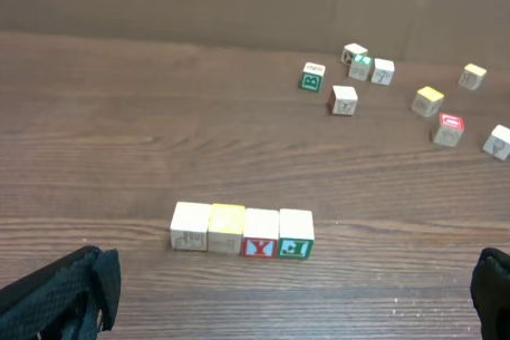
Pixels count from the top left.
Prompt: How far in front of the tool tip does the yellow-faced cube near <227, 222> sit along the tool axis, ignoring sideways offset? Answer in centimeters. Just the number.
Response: 18

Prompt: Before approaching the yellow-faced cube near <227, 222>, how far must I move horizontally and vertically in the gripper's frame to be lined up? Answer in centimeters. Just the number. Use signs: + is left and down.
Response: +5, +13

